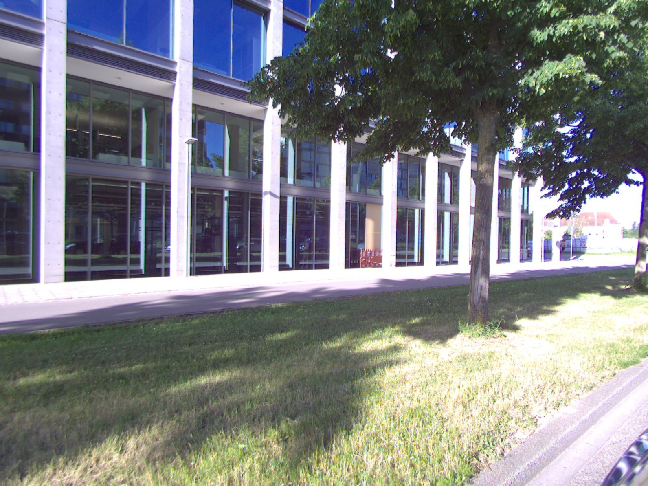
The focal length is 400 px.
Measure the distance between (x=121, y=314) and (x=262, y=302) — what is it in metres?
2.93

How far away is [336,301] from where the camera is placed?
9.93 m

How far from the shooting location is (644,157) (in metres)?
12.5

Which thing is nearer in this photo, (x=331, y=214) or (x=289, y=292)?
(x=289, y=292)

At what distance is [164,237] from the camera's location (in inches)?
614

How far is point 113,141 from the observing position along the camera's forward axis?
24063mm

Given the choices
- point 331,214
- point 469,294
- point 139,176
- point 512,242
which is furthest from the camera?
point 512,242

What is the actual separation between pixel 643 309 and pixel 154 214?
16242 millimetres

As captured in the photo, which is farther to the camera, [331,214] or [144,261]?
[331,214]

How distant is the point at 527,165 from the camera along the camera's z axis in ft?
46.1

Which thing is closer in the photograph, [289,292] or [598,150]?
[289,292]

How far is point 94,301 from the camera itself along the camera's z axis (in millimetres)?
8886

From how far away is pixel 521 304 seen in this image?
9183mm

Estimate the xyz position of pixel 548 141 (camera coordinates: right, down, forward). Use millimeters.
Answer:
(7387, -3212, 13292)

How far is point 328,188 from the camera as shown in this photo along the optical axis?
20.8m

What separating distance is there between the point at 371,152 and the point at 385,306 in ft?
10.4

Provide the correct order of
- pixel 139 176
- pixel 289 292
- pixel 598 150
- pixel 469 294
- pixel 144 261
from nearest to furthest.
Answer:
pixel 469 294 < pixel 289 292 < pixel 598 150 < pixel 139 176 < pixel 144 261

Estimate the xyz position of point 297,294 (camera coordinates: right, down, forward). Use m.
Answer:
(-0.68, 1.30, 10.62)

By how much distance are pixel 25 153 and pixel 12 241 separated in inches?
106

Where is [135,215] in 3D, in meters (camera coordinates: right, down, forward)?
(-6.96, -0.97, 14.94)

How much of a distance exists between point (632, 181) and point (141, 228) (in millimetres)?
19523

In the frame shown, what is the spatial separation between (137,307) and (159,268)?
9.42 meters

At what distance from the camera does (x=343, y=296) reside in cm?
1073
